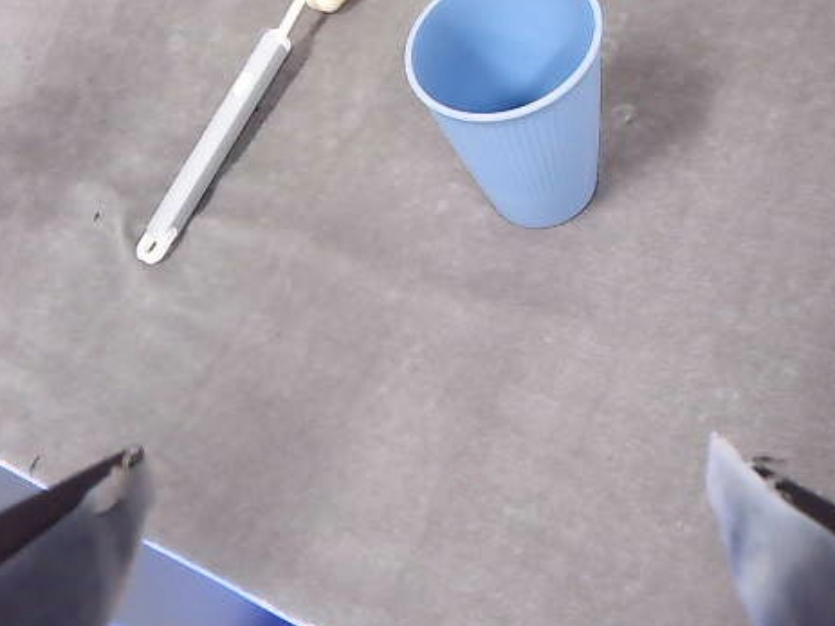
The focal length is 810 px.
Operator: Sliding the grey handle straight sideways in the image until it meets the ribbed blue plastic cup, which direction would it travel: right or left?
Robot: right
Operator: To make the ribbed blue plastic cup bump the grey handle by a sideways shove, should the shove go leftward or rightward, as the camera sees it?
Robot: leftward
